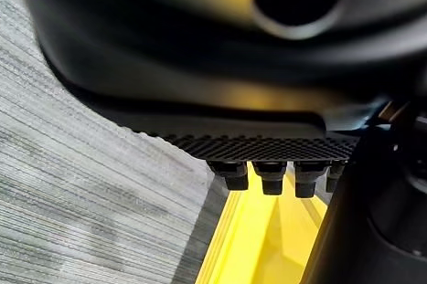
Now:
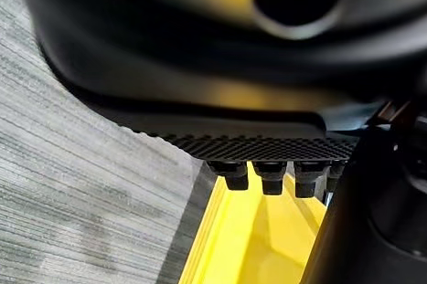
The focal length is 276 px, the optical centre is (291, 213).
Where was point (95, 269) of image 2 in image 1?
[112, 273]
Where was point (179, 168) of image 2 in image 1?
[195, 175]
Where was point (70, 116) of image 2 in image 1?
[93, 124]
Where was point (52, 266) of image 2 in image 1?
[72, 269]
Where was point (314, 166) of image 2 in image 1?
on the gripper
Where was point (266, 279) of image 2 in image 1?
out of view
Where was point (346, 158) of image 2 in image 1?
on the gripper
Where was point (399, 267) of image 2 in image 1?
on the gripper
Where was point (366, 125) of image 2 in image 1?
on the gripper
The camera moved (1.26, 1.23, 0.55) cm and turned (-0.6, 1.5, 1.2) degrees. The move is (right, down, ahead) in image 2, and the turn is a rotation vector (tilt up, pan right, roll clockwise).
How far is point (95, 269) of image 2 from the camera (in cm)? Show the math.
In image 1: (112, 273)
Lens distortion: small
Without the rotation = (112, 273) rotated by (0.6, -1.5, -1.2) degrees = (103, 275)
Disparity in x = 103 - 95 = 8 px, too small to triangulate
Depth ≈ 53.3 cm
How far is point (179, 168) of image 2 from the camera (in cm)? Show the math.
In image 1: (195, 175)
Lens distortion: small
Without the rotation = (195, 175) rotated by (0.6, -1.5, -1.2) degrees = (186, 174)
Disparity in x = 186 - 179 = 7 px, too small to triangulate
Depth ≈ 66.4 cm
